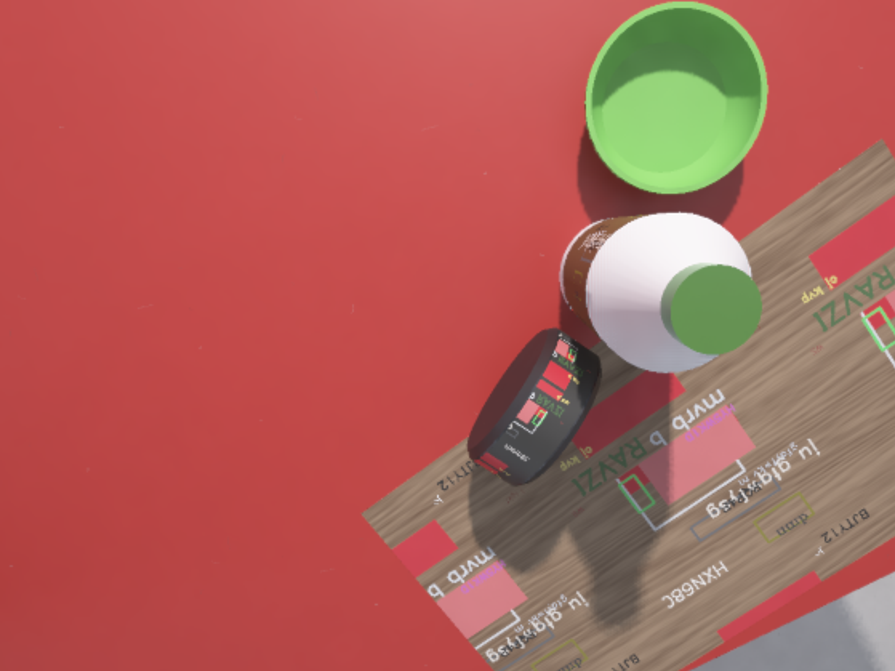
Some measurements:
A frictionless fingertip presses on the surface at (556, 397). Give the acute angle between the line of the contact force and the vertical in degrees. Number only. 24
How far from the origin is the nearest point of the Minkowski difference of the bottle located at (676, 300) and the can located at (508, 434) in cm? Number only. 0.9
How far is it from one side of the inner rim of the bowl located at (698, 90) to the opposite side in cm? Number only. 8.7
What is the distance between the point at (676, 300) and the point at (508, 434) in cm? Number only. 12.5
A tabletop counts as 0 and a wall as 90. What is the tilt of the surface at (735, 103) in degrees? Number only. 52
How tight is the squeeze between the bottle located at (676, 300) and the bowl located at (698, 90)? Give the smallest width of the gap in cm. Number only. 1.4
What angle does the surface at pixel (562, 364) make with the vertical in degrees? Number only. 42
